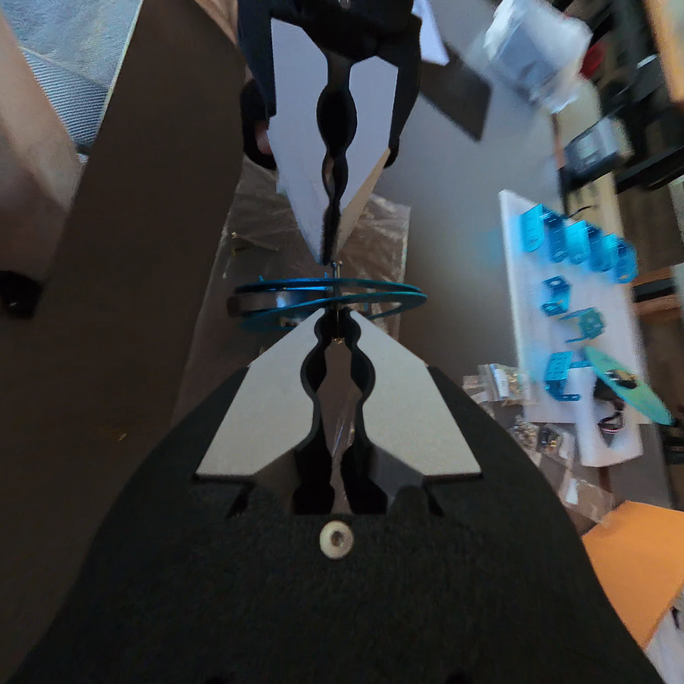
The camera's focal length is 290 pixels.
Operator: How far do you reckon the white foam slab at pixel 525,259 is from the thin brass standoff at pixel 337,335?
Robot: 0.373 m.
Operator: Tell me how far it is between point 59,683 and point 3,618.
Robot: 0.199 m.
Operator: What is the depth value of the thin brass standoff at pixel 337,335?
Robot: 0.142 m.
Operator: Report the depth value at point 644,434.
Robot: 0.435 m.
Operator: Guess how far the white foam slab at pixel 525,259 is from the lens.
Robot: 0.392 m.
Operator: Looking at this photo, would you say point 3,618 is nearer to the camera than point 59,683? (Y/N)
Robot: N.
